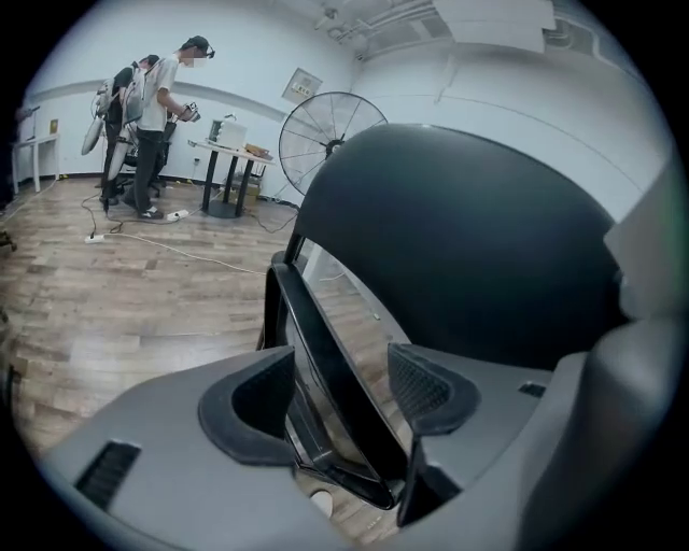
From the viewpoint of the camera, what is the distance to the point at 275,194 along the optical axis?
107.11 inches

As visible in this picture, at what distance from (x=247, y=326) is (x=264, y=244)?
3.252 ft

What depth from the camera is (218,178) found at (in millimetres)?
2020

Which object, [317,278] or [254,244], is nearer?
[317,278]

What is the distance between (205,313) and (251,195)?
220.7cm

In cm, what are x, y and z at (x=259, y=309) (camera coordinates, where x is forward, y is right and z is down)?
(99.1, -54.3, 25.0)

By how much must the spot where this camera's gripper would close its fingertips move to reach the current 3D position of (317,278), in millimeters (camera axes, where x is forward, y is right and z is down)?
(525, -109, -27)

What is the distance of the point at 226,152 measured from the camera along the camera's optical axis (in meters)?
1.090

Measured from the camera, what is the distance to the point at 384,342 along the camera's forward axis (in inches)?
51.32

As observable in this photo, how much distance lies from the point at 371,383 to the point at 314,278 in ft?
2.775

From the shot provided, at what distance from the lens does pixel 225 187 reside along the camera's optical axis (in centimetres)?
179.1

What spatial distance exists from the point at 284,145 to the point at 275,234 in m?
1.142

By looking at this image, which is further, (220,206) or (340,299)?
(220,206)

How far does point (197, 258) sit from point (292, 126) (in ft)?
3.871

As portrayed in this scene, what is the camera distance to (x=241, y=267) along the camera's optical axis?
1196 millimetres

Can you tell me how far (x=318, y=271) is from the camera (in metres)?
0.612

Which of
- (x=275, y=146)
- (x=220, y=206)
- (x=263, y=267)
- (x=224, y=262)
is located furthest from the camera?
(x=275, y=146)

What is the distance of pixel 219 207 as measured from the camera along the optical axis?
1721 millimetres

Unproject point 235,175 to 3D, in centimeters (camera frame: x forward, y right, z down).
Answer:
(200.1, -162.8, -145.2)

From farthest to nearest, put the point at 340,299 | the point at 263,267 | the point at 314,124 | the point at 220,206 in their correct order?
the point at 220,206 > the point at 340,299 > the point at 263,267 > the point at 314,124

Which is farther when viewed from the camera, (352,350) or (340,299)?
(340,299)

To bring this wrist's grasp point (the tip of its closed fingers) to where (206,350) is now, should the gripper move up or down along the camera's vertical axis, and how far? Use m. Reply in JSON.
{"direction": "down", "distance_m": 0.344}

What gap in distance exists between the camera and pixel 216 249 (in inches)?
47.32

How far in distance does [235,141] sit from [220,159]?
1.121m

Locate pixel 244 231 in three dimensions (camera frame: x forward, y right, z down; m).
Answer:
(1.608, -1.070, -0.435)

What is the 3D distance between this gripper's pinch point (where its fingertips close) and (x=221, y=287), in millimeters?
1189

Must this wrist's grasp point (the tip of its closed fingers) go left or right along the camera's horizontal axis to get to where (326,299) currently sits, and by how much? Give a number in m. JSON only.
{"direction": "left", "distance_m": 0.149}
